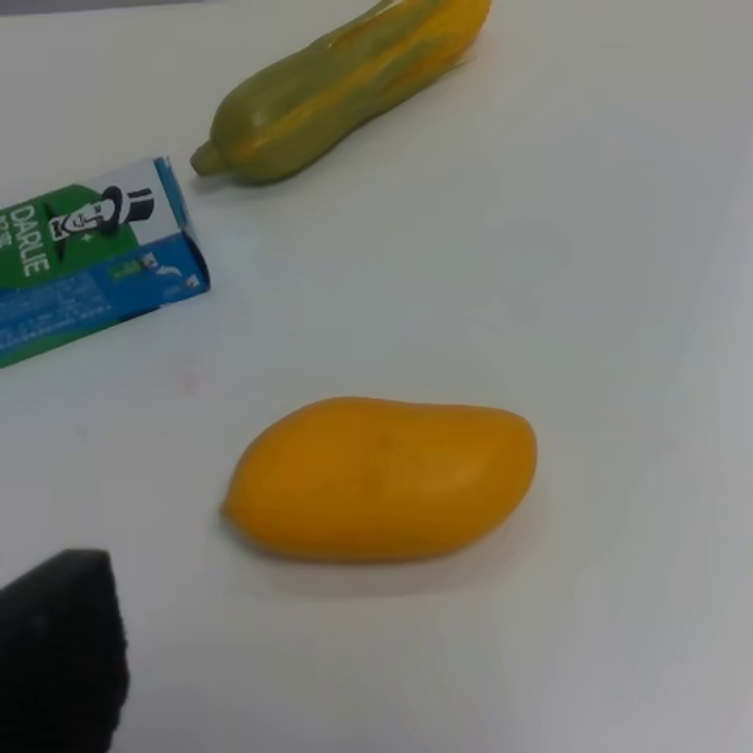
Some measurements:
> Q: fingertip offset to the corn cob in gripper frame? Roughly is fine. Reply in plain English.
9 centimeters to the left, 3 centimeters up and 43 centimeters forward, relative to the hand.
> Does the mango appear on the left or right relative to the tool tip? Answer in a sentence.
I'm going with left.
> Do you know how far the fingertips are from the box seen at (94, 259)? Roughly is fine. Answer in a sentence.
The fingertips are 38 centimeters from the box.
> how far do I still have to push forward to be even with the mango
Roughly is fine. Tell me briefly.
About 21 centimeters along the axis.
